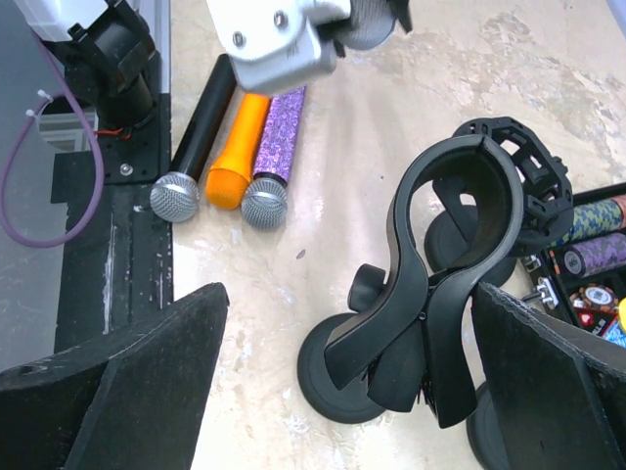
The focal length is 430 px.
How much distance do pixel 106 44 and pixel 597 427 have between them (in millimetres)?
470

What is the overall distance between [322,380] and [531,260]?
0.872 feet

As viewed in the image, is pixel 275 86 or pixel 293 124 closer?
pixel 275 86

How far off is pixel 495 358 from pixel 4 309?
1.618ft

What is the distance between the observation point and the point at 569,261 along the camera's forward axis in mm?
465

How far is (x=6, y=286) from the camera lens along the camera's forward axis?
0.461 metres

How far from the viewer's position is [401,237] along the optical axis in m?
0.175

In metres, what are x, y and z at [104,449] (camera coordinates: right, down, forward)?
(-0.037, 0.038, 0.078)

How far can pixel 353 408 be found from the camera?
414 mm

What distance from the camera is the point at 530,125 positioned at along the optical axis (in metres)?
0.568

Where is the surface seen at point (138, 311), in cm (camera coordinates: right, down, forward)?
(-18.0, 8.0, 45.7)

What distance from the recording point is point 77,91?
45.6cm

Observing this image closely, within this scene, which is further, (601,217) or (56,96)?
(56,96)

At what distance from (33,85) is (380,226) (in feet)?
1.528

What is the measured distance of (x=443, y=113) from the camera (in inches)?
22.50

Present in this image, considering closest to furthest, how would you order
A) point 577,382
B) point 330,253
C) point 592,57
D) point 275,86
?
point 577,382, point 275,86, point 330,253, point 592,57

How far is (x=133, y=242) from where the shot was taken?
1.594 feet

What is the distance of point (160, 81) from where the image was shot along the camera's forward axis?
572 mm

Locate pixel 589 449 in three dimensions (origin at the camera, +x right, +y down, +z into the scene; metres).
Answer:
(0.050, 0.039, 0.072)

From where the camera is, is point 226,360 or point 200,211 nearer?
point 226,360

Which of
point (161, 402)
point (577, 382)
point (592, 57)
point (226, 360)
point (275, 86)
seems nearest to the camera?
point (577, 382)

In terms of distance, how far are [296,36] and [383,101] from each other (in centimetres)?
43.3

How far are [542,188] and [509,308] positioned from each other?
8.56 inches
